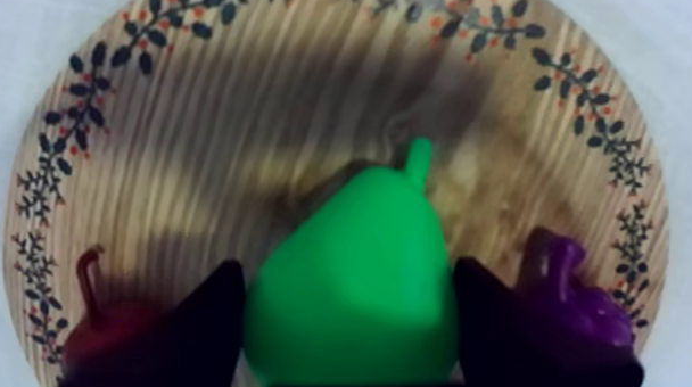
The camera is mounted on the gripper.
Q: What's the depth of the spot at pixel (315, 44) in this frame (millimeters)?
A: About 154mm.
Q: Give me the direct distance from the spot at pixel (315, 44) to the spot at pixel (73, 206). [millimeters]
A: roughly 119mm
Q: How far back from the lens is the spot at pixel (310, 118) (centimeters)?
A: 16.2cm, roughly.
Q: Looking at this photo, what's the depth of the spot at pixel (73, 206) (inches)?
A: I'd say 6.2in.
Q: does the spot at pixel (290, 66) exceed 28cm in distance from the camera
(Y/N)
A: N.
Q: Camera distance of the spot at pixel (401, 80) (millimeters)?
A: 160mm from the camera.
